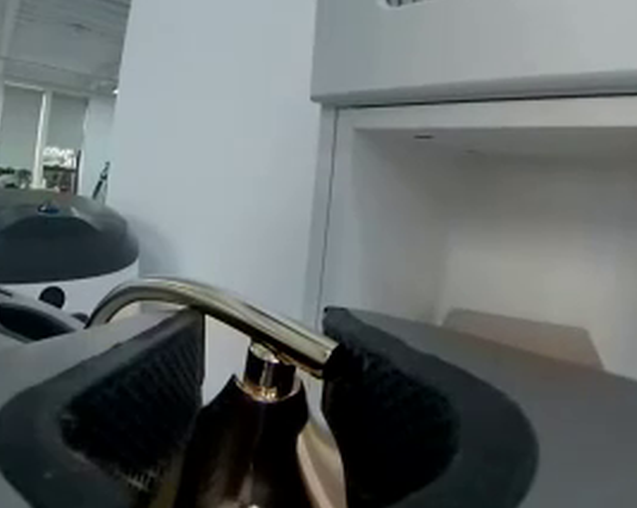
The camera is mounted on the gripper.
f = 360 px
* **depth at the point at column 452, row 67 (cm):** 18.2
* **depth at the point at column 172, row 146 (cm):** 93.5
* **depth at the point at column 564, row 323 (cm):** 38.1
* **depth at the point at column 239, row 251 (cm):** 76.6
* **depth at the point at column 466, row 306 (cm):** 44.6
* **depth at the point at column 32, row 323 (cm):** 18.8
